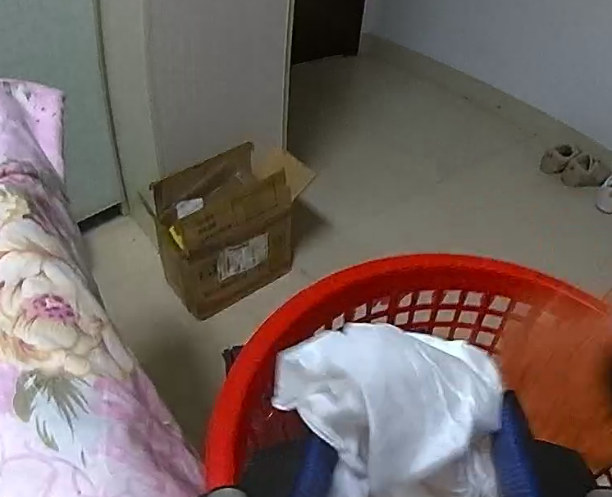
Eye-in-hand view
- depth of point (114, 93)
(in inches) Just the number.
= 41.2
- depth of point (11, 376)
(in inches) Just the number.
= 6.2
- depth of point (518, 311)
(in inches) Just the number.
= 9.2
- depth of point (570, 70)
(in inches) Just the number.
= 61.8
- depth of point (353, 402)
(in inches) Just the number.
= 3.9
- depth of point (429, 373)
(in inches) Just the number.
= 4.1
